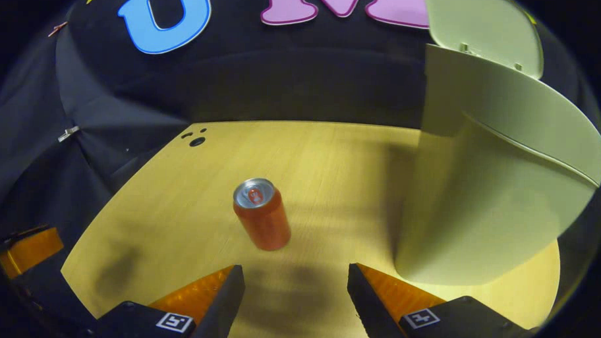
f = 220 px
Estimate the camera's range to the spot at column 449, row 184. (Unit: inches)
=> Around 5.1 inches.
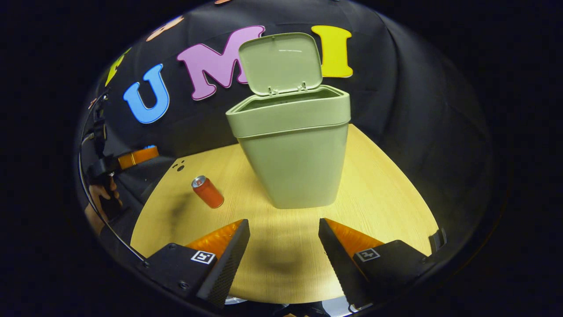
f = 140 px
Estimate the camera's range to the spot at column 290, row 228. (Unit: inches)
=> Around 12.0 inches.
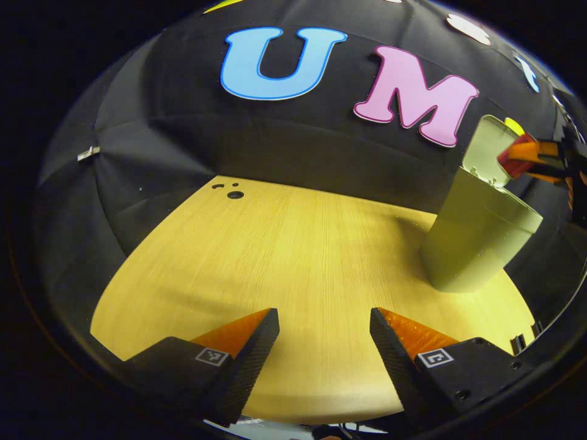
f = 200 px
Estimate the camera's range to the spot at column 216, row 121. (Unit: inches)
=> Around 19.5 inches.
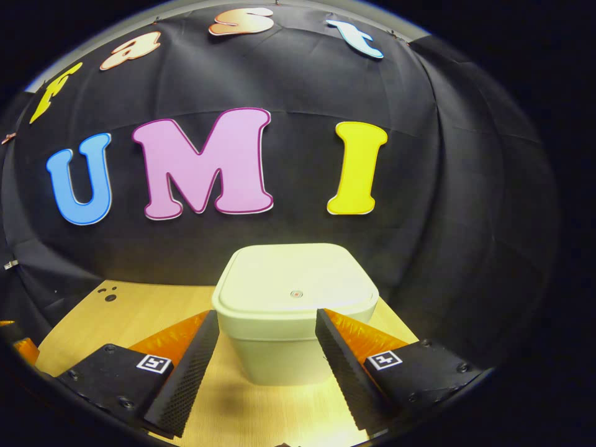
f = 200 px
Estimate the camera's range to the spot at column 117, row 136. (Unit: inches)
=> Around 12.3 inches.
